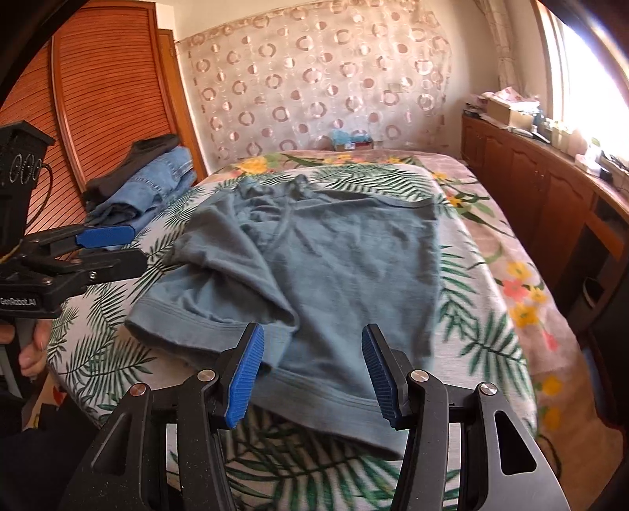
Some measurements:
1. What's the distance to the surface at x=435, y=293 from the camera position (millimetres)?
about 164 mm
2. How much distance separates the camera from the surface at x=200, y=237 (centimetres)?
about 24.2 cm
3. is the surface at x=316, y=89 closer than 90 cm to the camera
no
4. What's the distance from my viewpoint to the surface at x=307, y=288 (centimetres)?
about 18.6 cm
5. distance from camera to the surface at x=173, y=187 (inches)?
about 15.5 in
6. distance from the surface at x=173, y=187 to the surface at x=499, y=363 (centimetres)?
about 52.6 cm
